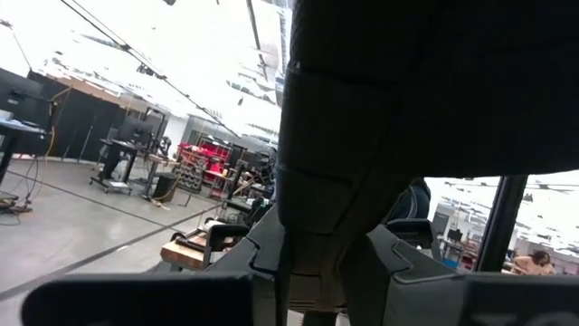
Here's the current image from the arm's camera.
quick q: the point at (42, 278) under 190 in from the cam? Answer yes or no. yes
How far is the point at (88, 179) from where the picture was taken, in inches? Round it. 212 in
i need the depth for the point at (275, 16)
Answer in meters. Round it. 4.38 m
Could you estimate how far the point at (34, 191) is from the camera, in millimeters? 4173 mm
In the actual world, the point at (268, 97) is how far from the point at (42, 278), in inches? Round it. 159 in
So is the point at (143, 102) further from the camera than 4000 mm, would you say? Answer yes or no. yes
